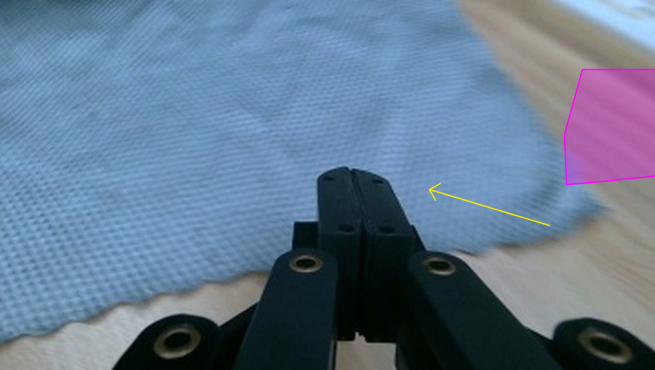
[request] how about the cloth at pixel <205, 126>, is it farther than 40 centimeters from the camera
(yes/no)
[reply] No
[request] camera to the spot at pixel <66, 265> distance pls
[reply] ~13.5 centimeters
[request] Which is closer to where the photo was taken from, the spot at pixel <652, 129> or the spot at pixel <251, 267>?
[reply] The spot at pixel <251, 267>
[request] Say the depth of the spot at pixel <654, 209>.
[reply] ~14.3 centimeters
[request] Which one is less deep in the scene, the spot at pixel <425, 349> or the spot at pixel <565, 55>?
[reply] The spot at pixel <425, 349>
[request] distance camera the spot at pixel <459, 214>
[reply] ~14.3 centimeters
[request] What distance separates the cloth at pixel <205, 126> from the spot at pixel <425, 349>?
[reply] ~13.7 centimeters
